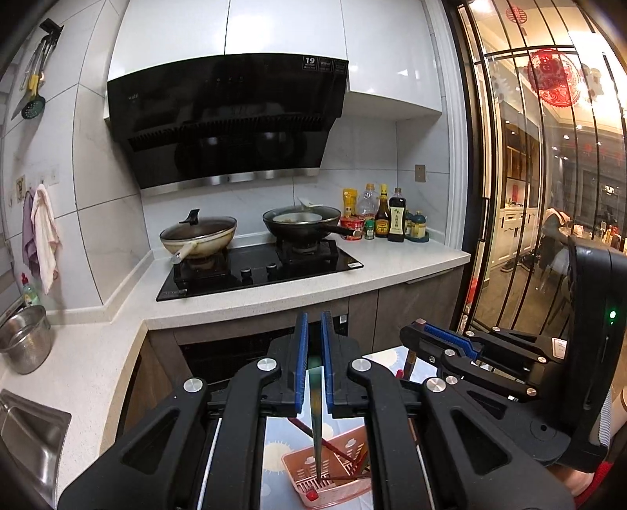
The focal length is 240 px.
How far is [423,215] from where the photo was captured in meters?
1.22

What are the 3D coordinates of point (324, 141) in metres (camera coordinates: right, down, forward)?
(0.046, -0.515, 1.011)

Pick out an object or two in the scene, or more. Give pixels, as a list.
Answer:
- pink basket (333, 496)
- green chopstick (317, 423)

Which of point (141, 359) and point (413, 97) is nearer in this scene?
point (141, 359)

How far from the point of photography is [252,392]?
0.06m

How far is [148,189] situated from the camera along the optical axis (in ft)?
2.96

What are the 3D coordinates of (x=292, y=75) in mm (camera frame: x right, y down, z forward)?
(-75, -621, 671)

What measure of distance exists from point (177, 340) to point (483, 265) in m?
1.26

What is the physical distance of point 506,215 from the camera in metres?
2.31

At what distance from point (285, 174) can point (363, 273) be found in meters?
0.61

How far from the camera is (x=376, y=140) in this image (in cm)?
125.8

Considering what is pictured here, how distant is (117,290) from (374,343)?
1007 millimetres

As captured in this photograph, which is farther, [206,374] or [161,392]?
[206,374]

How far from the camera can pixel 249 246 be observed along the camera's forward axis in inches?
45.67

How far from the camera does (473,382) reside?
0.315 feet

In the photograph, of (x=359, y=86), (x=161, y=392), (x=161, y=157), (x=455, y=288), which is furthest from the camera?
(x=455, y=288)

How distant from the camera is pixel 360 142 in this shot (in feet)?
4.05

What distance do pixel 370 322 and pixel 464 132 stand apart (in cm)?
92.9
